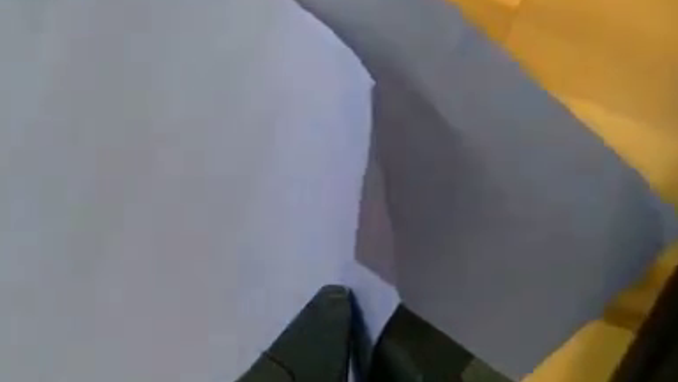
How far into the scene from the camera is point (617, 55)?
12.6 cm

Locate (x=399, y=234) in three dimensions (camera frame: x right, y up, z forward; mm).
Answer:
(14, -10, 137)

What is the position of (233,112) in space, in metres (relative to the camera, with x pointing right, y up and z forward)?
(-0.025, 0.018, 0.132)

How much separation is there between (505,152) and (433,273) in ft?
0.107

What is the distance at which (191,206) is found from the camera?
0.137 metres

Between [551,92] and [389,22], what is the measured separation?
0.128 ft

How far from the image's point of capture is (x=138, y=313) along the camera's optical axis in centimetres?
14.3

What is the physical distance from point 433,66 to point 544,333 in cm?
7.0

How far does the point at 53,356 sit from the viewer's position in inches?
5.73

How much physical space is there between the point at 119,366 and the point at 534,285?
0.108 metres

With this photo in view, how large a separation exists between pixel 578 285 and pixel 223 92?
9.6 centimetres

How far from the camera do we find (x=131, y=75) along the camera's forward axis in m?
0.131

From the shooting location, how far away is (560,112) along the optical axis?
0.131 metres

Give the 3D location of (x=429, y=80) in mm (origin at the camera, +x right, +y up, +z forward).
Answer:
(20, 24, 130)

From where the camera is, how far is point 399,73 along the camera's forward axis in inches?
5.11

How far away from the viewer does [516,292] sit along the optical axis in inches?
5.53

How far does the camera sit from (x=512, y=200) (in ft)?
0.445

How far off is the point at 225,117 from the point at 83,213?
0.143ft
